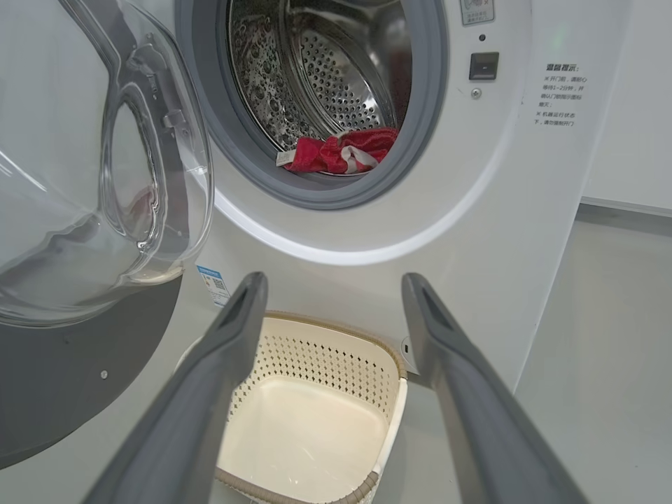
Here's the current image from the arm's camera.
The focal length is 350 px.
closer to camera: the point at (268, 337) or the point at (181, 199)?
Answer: point at (181, 199)
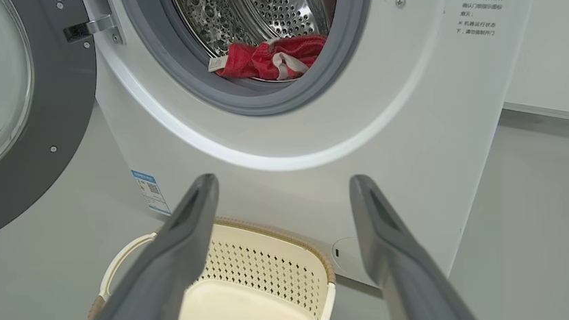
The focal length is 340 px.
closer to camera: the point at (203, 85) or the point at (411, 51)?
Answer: point at (411, 51)
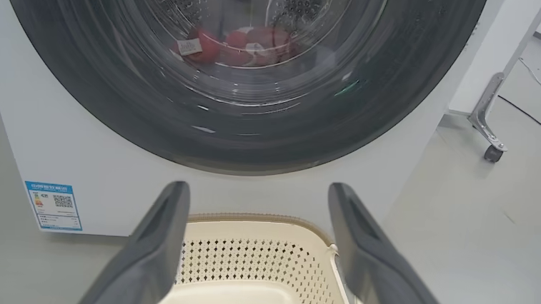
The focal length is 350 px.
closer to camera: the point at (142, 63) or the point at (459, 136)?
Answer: point at (142, 63)
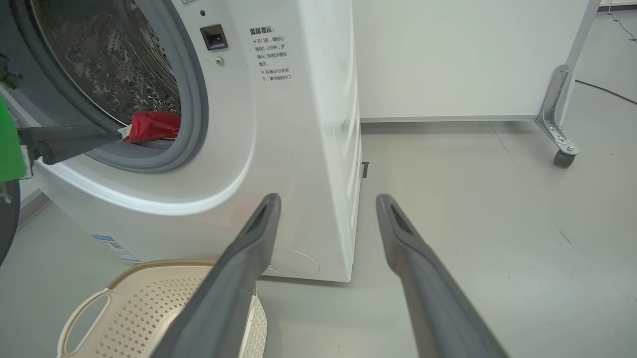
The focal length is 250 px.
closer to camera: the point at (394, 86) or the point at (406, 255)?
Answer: point at (406, 255)
